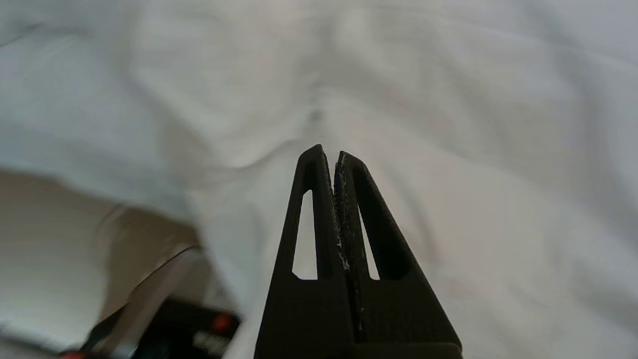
1. From where this photo was taken, how far away is the spot at (557,257)?
(A) 16.1 centimeters
(B) 9.4 centimeters
(C) 27.6 centimeters
(D) 47.4 centimeters
C
2. Can you measure the spot at (557,257) to the spot at (71,144)?
(A) 27.7 centimeters
(B) 60.3 centimeters
B
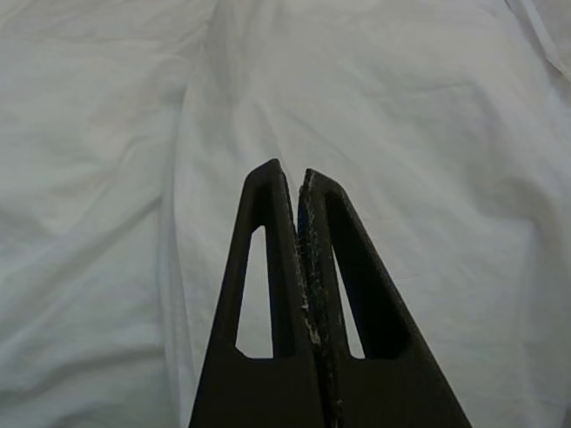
3. From where this photo was taken, how far away is the spot at (505,263)?
(A) 37.9 centimeters
(B) 68.3 centimeters
A
4. Can you measure the spot at (505,263) to the spot at (473,307)?
(A) 3.7 centimeters
(B) 6.7 centimeters
(C) 12.1 centimeters
A
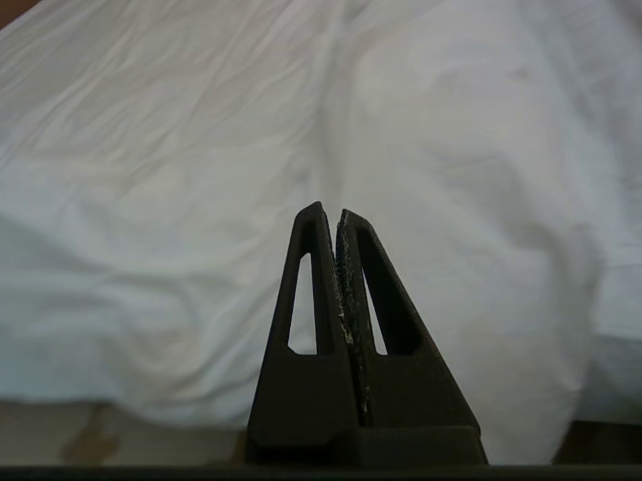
5. From where this photo was taken, how far away is the spot at (438,306)?
(A) 21.6 centimeters
(B) 90.4 centimeters
(C) 185.2 centimeters
(D) 44.2 centimeters
D
6. Can you measure the spot at (516,345) to the spot at (523,40)?
(A) 253.1 centimeters
(B) 151.0 centimeters
(C) 90.1 centimeters
(D) 53.7 centimeters
D
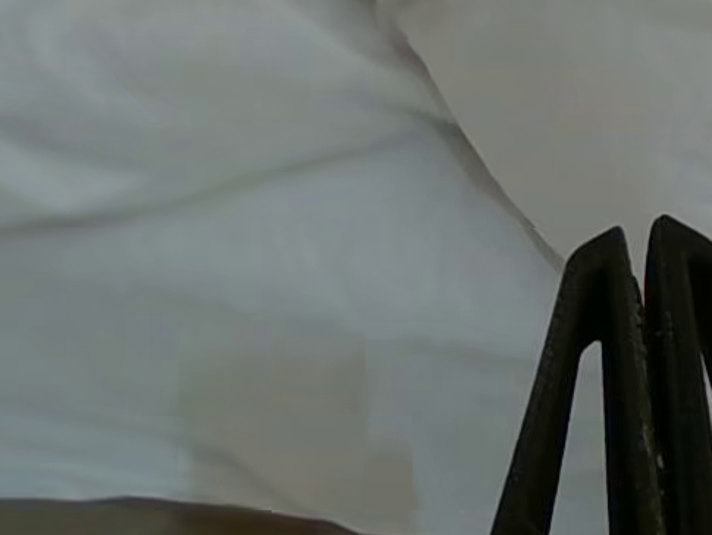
7. From where this photo was taken, how far away is the spot at (561,181)?
(A) 68.4 centimeters
(B) 44.0 centimeters
B
8. Can you measure the spot at (561,181) to the spot at (589,71)?
(A) 2.1 centimeters
(B) 3.4 centimeters
(C) 5.4 centimeters
C
